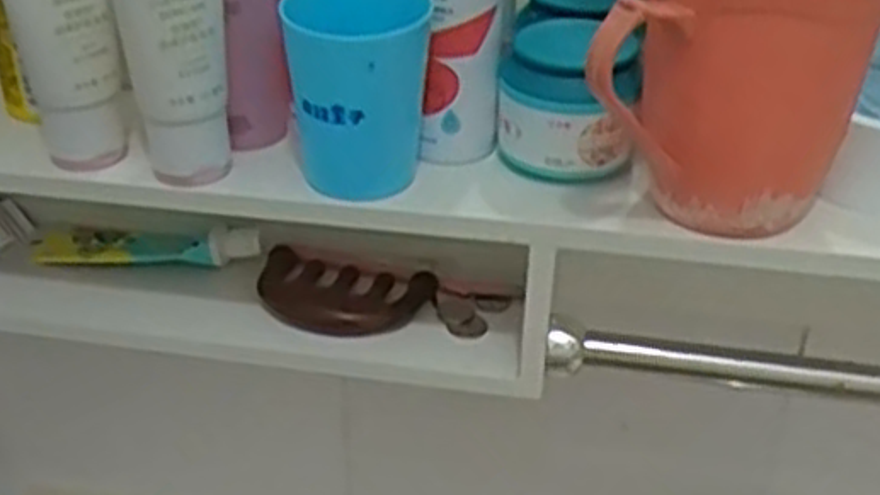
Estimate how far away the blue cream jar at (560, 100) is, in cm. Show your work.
Edges: (566, 17), (566, 183)
Physical span ≈ 7.4 cm
Span in pixels = 183 − 17 = 166 px
Focal length ≈ 1080 px
Depth = focal length × physical span ÷ span in pixels = 1080 × 7.4 ÷ 166 = 48.1 cm
